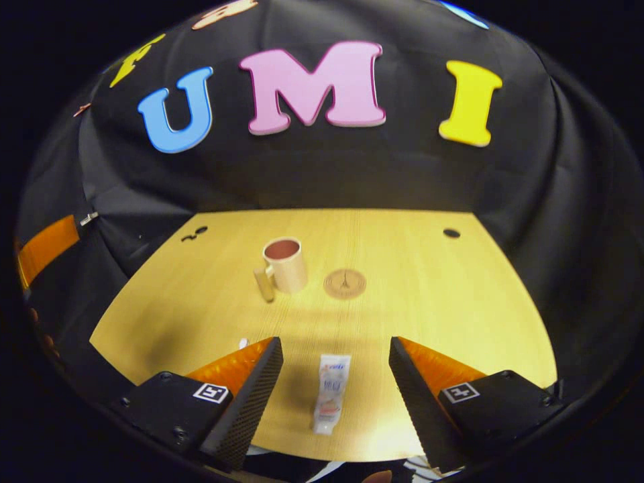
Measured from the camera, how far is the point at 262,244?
1.899 feet

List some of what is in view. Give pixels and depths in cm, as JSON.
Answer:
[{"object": "bench", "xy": [441, 302], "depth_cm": 34.0}]

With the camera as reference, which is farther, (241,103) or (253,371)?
(241,103)

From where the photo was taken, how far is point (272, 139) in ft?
1.734

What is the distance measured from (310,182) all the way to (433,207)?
1.342 feet

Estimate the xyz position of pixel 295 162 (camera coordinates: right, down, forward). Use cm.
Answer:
(-7.9, -26.1, 58.3)

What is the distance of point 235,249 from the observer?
0.576 m

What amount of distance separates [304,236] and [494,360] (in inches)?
21.73

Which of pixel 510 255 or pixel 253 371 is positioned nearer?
pixel 253 371

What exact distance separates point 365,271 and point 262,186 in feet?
1.470

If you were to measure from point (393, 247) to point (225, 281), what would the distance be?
41.3 centimetres

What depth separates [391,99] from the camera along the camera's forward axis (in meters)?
0.410

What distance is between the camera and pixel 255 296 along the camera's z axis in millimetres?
412

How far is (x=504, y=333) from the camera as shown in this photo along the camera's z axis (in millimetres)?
240

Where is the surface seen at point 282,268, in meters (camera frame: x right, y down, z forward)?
(-0.070, 0.054, 0.375)

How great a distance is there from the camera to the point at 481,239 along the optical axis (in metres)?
0.489

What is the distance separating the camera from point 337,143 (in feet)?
1.731

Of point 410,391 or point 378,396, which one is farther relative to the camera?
point 378,396
